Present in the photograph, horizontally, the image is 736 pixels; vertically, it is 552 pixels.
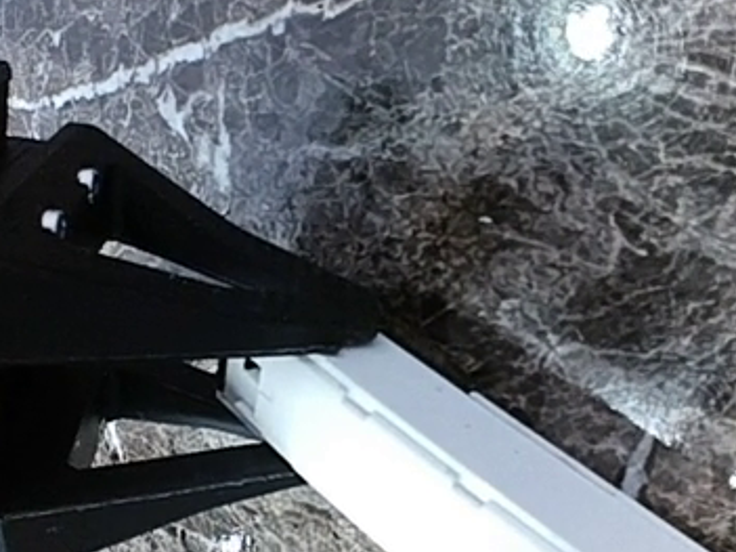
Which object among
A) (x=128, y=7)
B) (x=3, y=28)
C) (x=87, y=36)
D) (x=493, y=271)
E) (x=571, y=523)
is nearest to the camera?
(x=571, y=523)

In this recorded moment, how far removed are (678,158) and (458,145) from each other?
0.04 metres

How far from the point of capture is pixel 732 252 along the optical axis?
100 millimetres

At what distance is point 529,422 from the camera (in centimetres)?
12.9

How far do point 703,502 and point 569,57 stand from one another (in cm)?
7.8

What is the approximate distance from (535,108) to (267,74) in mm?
74

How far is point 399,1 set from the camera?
13.8 centimetres

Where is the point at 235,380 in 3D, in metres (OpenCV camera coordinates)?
(-0.028, 0.022, 0.151)

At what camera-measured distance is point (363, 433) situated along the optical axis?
12.5cm

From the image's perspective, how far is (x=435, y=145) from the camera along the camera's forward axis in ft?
0.45

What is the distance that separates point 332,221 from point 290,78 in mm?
36

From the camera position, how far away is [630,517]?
106 mm

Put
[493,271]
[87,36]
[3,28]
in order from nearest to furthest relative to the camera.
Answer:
1. [493,271]
2. [87,36]
3. [3,28]

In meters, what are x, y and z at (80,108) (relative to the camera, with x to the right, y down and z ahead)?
(-0.104, -0.061, 0.241)

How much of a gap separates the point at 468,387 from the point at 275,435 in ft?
0.13

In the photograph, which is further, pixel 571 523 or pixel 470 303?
pixel 470 303

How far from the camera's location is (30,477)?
0.13m

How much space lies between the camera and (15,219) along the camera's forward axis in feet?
0.35

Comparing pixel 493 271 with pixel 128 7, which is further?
pixel 128 7

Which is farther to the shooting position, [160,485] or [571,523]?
[160,485]

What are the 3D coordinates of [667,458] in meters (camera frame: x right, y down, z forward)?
(0.050, 0.030, 0.110)

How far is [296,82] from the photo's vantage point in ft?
0.53

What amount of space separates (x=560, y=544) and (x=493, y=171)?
0.217 feet
